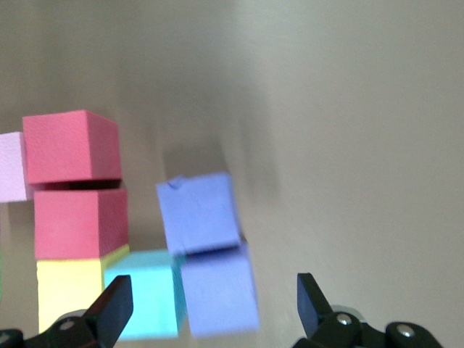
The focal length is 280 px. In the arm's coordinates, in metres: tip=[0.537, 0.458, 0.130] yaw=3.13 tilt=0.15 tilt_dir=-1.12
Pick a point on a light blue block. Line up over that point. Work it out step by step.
Light blue block: at (160, 308)
Where the gripper would land: (225, 247)
Gap right in the picture ~ -0.056 m
Gap up in the picture ~ -0.053 m
Picture right, in the arm's axes = (cos(yaw), sin(yaw)) = (cos(3.13), sin(3.13)) = (-1.000, 0.012)
Picture up, in the arm's axes = (-sin(yaw), cos(yaw)) = (-0.012, -1.000)
Move = gap right * picture right + gap up * picture up = -0.056 * (-1.000, 0.012) + (-0.053) * (-0.012, -1.000) = (0.057, 0.052) m
Goal = tip + move = (0.537, 0.458) + (0.057, 0.052) = (0.594, 0.510) m
Distance to move = sqrt(0.057**2 + 0.052**2) = 0.077 m
Lined up to begin with (within 0.02 m)? 0.077 >= 0.02, so no
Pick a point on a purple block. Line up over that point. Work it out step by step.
Purple block: at (218, 282)
Where the gripper would land: (225, 247)
Gap right in the picture ~ -0.006 m
Gap up in the picture ~ -0.029 m
Picture right, in the arm's axes = (cos(yaw), sin(yaw)) = (cos(3.13), sin(3.13)) = (-1.000, 0.012)
Picture up, in the arm's axes = (-sin(yaw), cos(yaw)) = (-0.012, -1.000)
Move = gap right * picture right + gap up * picture up = -0.006 * (-1.000, 0.012) + (-0.029) * (-0.012, -1.000) = (0.006, 0.029) m
Goal = tip + move = (0.537, 0.458) + (0.006, 0.029) = (0.543, 0.487) m
Distance to move = sqrt(0.006**2 + 0.029**2) = 0.030 m
Lined up to begin with (within 0.02 m)? 0.030 >= 0.02, so no
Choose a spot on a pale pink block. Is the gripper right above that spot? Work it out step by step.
Pale pink block: at (15, 188)
Where the gripper would land: (225, 247)
Gap right in the picture ~ -0.183 m
Gap up in the picture ~ 0.051 m
Picture right, in the arm's axes = (cos(yaw), sin(yaw)) = (cos(3.13), sin(3.13)) = (-1.000, 0.012)
Picture up, in the arm's axes = (-sin(yaw), cos(yaw)) = (-0.012, -1.000)
Move = gap right * picture right + gap up * picture up = -0.183 * (-1.000, 0.012) + 0.051 * (-0.012, -1.000) = (0.182, -0.053) m
Goal = tip + move = (0.537, 0.458) + (0.182, -0.053) = (0.719, 0.405) m
Distance to move = sqrt(0.182**2 + (-0.053)**2) = 0.190 m
Lined up (within 0.02 m)? 0.190 >= 0.02, so no
